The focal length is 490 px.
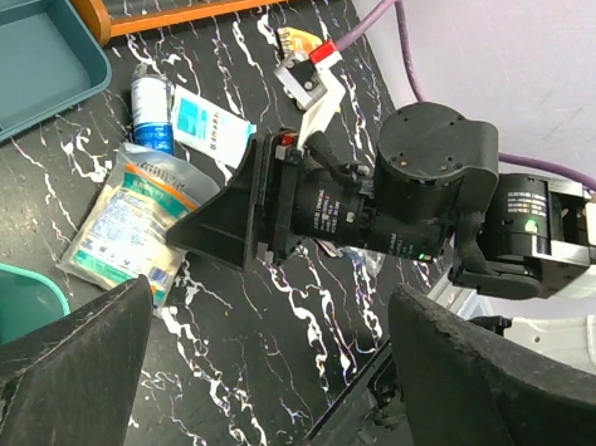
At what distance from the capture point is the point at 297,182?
348 millimetres

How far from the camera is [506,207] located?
332 mm

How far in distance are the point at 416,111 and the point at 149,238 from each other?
0.219 m

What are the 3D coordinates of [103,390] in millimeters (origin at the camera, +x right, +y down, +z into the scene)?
(-44, 38, 108)

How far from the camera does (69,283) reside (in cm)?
35.5

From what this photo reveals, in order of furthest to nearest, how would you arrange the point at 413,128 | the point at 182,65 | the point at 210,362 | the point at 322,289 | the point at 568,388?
1. the point at 322,289
2. the point at 182,65
3. the point at 210,362
4. the point at 413,128
5. the point at 568,388

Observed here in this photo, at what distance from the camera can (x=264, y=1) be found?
56.1 cm

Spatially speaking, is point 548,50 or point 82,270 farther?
point 548,50

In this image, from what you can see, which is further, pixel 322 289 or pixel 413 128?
pixel 322 289

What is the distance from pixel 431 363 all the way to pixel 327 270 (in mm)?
471

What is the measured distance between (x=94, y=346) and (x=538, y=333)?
52.7 cm

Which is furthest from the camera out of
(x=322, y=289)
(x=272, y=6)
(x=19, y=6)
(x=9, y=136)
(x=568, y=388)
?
(x=272, y=6)

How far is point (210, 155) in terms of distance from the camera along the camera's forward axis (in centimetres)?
48.1

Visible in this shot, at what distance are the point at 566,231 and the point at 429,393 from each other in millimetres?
276

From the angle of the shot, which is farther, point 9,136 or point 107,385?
point 9,136

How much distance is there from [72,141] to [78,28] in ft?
0.293

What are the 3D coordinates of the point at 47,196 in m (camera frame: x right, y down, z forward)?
(-0.186, -0.020, 0.356)

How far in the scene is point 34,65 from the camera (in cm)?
36.9

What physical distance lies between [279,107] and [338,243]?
0.264 meters

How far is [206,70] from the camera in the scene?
0.505 metres

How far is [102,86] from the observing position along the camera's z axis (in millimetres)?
381

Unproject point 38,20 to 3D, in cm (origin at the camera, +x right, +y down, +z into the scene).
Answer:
(-20.5, -16.0, 37.8)

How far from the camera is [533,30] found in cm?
68.4
